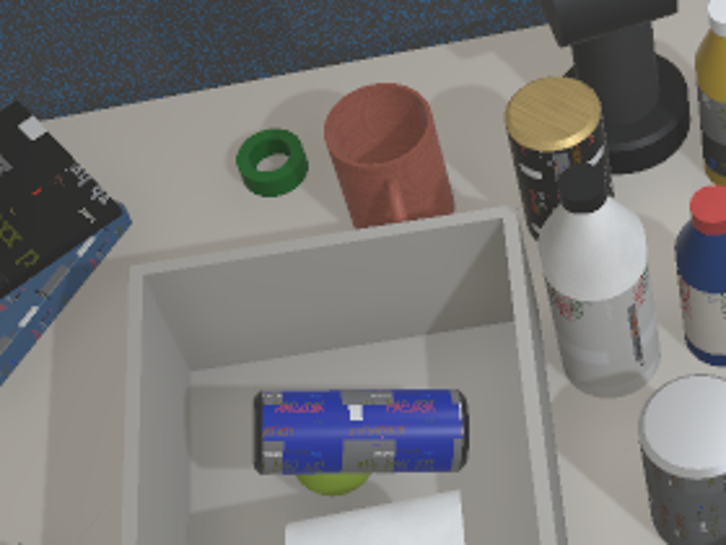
### What is the depth value of the bottle @ (600, 286)? Measure in feet.
4.0

### What is the depth value of the spot at (42, 89)? Measure in feet.
8.4

### What is the depth value of the spot at (390, 359)? Measure in feet.
4.5

### What is the depth value of the spot at (94, 484)? Measure in feet.
4.5

### What is the depth value of the spot at (478, 128)? Measure in feet.
4.9

### What is the depth value of the spot at (512, 123)? Measure in feet.
4.3

